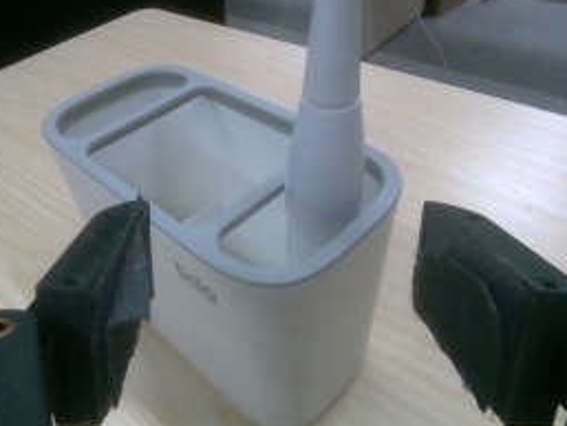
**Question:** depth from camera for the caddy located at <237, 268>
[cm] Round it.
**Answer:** Around 14 centimetres

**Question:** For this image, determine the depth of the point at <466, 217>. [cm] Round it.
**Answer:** Around 9 centimetres

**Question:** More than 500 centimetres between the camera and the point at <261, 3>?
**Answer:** No

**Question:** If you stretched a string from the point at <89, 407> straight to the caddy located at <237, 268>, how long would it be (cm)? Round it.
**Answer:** Around 7 centimetres

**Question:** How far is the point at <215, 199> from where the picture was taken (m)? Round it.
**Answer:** Around 0.27 metres

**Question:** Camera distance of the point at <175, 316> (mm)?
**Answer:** Around 203 millimetres

